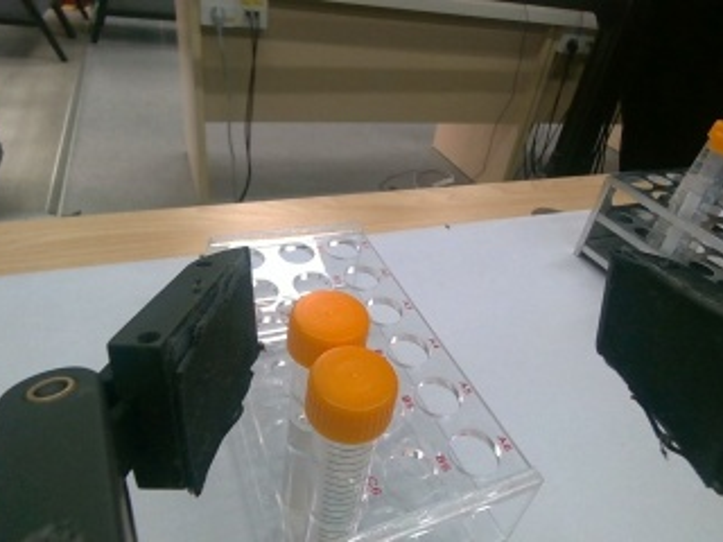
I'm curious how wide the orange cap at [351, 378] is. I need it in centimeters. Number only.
1.9
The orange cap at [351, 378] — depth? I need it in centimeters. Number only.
11.0
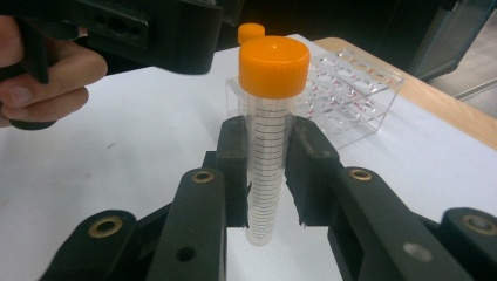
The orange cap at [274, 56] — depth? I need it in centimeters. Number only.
6.6
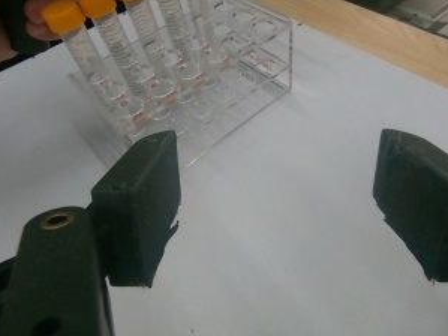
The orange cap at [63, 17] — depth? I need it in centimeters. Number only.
19.2
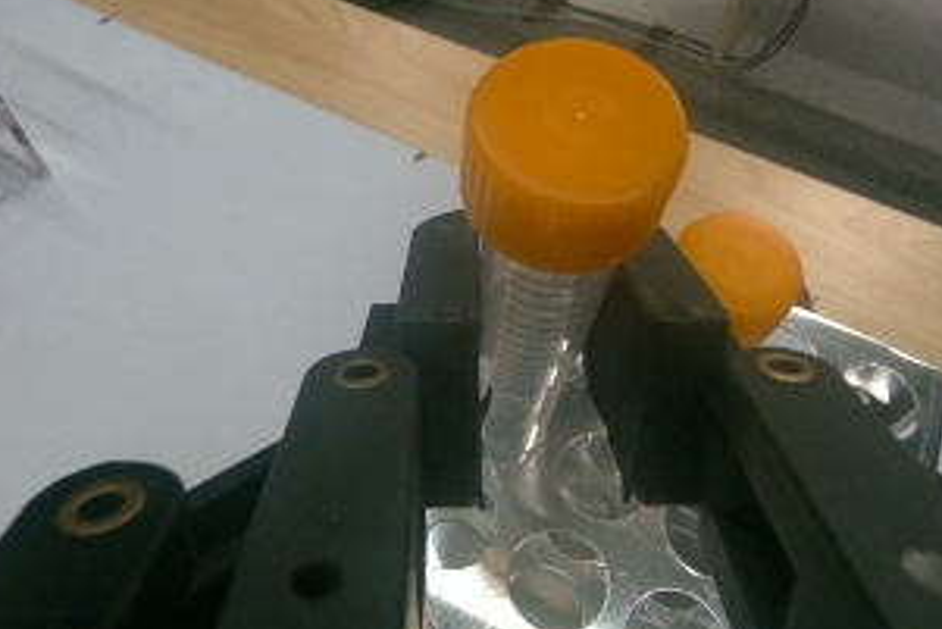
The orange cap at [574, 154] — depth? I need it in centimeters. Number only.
5.6
